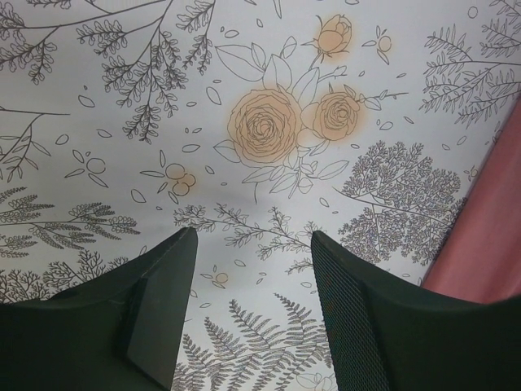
The printed rose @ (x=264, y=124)'s position minus the fingertip position, in camera axes x right, y down, z forward, units of centimetres: what is it?
Answer: (0.7, -5.6, 1.5)
